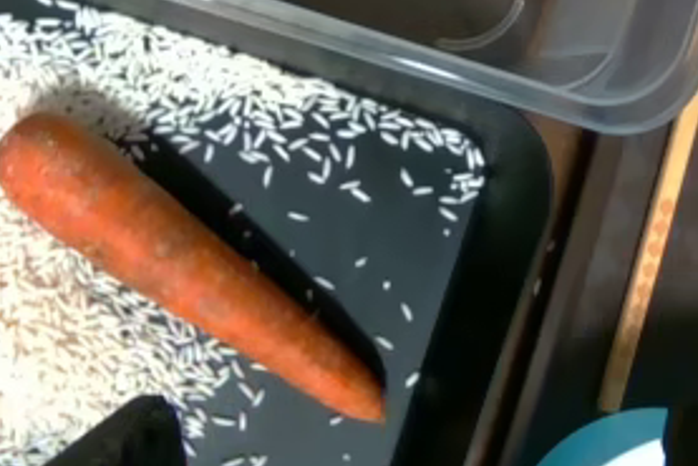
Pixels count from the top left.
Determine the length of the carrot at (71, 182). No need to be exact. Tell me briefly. 13 cm end to end.
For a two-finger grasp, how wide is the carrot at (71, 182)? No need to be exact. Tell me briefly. About 2 cm, judging by the image.
